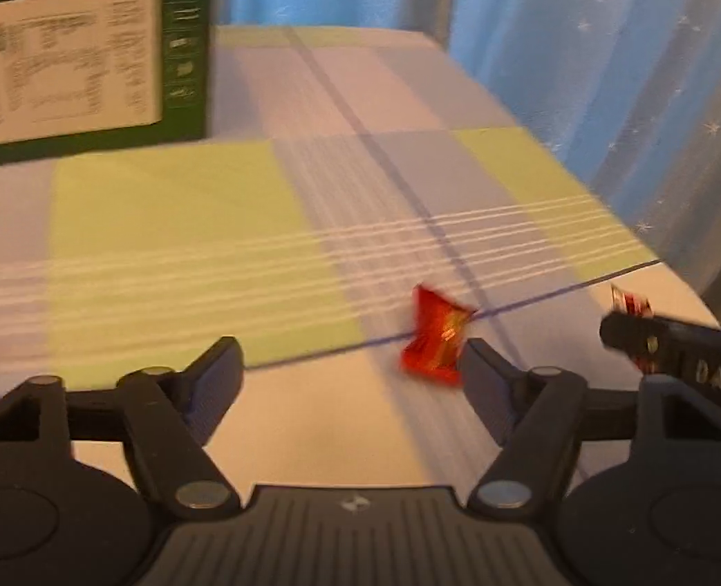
The camera's distance to point 338,203 comes out to 311 mm.
The distance of point 575,166 from point 593,291 is about 592 mm.
The estimated depth of point 575,166 from the camera is 808 mm.
Depth-wise, of point 236,99 and point 625,557, the nearer is point 625,557.
The range from the camera to point 432,506 is 63 mm.
Point 90,233 lies at roughly 255 mm from the camera.
Relative to the camera, point 593,291 sits at a depth of 301 mm.
